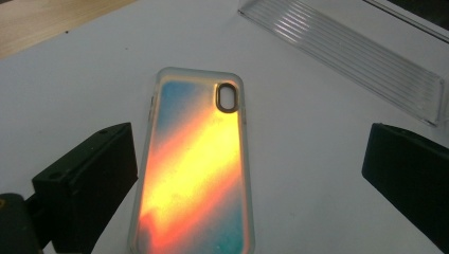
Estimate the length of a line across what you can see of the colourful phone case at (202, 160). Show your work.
True size ≈ 7.7 cm
Edges: (143, 160), (248, 160)
Size in the image = 248 − 143 = 105 px
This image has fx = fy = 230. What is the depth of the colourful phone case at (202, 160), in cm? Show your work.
Depth = focal length × true size ÷ size in the image = 230 × 7.7 ÷ 105 = 16.9 cm
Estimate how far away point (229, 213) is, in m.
0.154
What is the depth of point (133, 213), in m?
0.144
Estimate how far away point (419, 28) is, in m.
0.330
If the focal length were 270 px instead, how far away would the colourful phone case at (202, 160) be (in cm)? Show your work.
Depth = focal length × true size ÷ size in the image = 270 × 7.7 ÷ 105 = 19.8 cm
